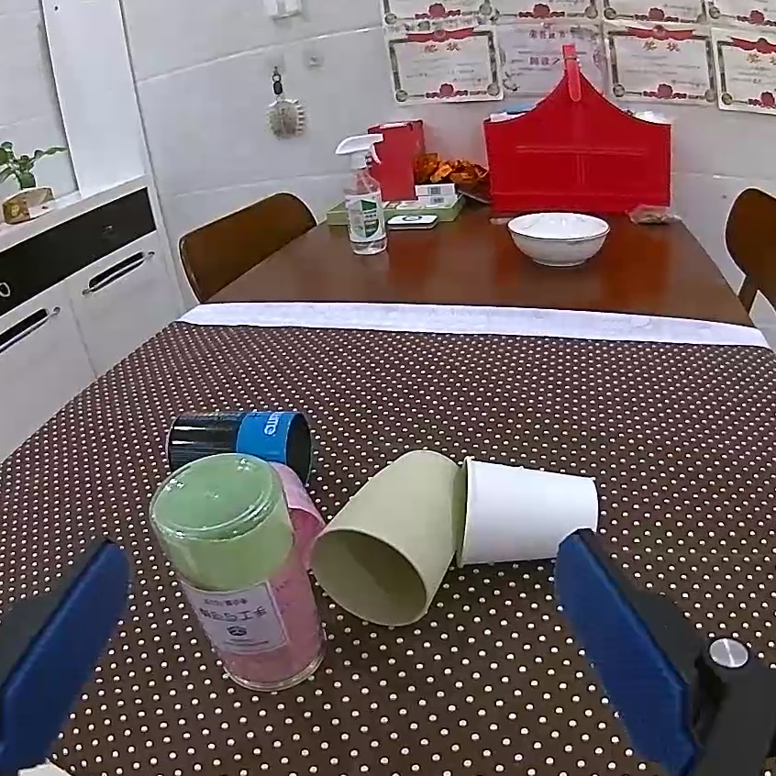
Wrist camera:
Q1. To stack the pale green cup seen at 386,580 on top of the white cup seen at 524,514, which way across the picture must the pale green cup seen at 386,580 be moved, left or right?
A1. right

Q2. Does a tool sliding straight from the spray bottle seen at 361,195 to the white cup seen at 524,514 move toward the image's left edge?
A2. no

